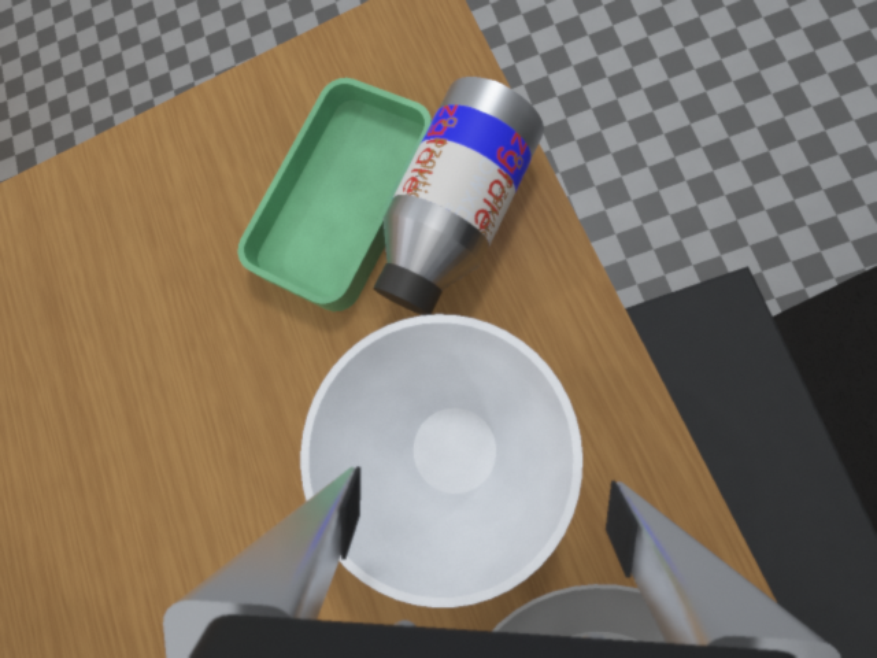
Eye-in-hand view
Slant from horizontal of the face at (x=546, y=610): 46 degrees
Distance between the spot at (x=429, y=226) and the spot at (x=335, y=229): 3 inches
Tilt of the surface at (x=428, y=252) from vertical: 53 degrees
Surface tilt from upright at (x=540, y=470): 30 degrees
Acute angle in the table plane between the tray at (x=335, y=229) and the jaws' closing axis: 66 degrees
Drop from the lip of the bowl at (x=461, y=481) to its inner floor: 2 inches
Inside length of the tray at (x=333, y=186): 4 inches
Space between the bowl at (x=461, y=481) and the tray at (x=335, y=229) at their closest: 2 inches
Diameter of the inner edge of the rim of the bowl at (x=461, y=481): 4 inches
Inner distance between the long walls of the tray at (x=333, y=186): 2 inches
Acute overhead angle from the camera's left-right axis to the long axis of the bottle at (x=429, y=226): 64 degrees
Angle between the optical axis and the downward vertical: 14 degrees
